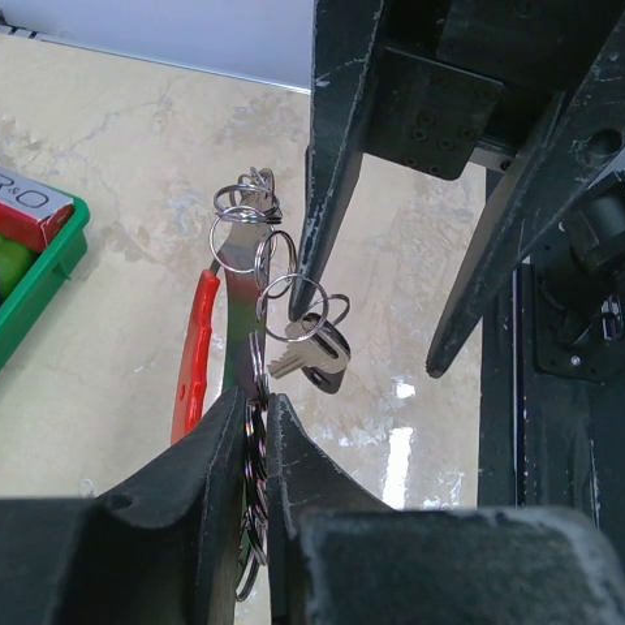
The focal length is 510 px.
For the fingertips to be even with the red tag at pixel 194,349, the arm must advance 5 centimeters.
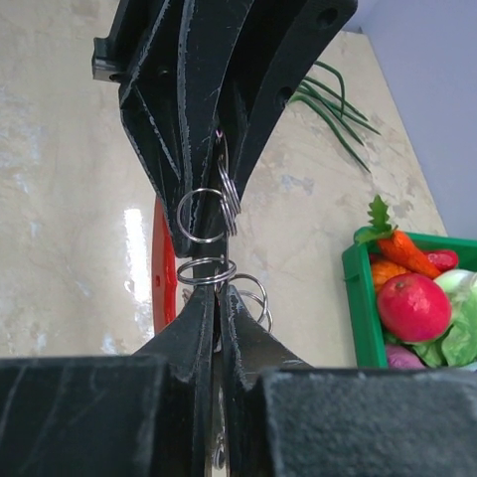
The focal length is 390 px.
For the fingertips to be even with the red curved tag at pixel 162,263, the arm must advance 4 centimeters.
